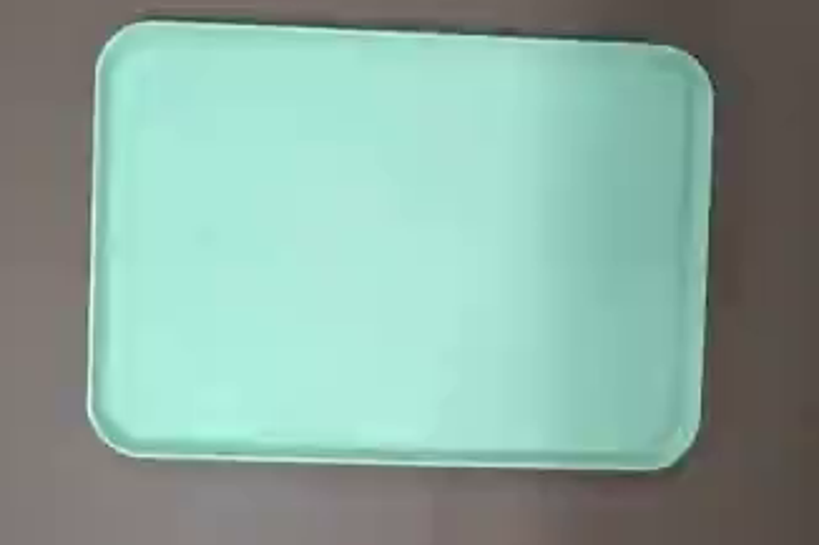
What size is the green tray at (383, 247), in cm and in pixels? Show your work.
Real span ≈ 38.5 cm
Edges: (93, 237), (703, 258)
Span in pixels = sqrt((703 - 93)^2 + (258 - 237)^2) = 610 px
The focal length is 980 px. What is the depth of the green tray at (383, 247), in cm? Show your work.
Depth = focal length * real span / span in pixels = 980 * 38.5 / 610 = 61.9 cm
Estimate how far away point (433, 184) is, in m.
0.618
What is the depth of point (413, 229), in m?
0.618
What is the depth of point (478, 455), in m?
0.623
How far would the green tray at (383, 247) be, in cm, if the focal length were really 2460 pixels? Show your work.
Depth = focal length * real span / span in pixels = 2460 * 38.5 / 610 = 155.3 cm
